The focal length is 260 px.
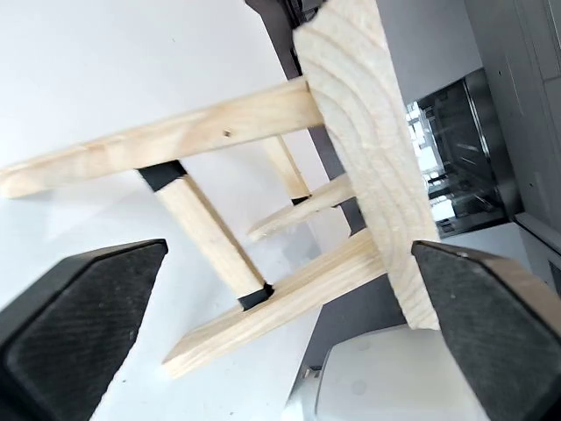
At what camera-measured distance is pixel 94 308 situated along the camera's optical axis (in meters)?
0.061

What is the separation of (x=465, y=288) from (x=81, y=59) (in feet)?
1.133

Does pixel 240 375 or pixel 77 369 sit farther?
pixel 240 375

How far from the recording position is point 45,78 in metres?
0.214

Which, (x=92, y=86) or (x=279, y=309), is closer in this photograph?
(x=279, y=309)

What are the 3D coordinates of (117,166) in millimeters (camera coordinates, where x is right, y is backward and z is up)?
(-97, -152, 36)

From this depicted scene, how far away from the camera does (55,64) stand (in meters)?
0.225

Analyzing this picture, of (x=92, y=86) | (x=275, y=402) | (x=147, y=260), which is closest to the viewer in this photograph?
(x=147, y=260)

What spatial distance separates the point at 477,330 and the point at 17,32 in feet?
1.136

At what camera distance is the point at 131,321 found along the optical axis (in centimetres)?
7.6

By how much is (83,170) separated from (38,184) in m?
0.036

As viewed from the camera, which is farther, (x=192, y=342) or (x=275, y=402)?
(x=275, y=402)

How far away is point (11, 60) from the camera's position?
0.641 feet

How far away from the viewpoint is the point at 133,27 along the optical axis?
1.042ft

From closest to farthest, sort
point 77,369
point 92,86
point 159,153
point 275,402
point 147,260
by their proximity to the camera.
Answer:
1. point 77,369
2. point 147,260
3. point 159,153
4. point 92,86
5. point 275,402

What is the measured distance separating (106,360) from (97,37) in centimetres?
34.1

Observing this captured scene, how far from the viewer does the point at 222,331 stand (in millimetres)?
209

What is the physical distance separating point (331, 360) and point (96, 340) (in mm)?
366

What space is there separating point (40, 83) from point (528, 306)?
0.318m

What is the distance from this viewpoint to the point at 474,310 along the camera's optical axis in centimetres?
6.2

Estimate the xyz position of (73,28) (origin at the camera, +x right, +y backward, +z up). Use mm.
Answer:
(-202, -248, 191)

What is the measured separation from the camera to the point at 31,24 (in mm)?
215

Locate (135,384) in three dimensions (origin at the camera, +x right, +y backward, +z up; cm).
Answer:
(-11.4, -20.2, -11.7)
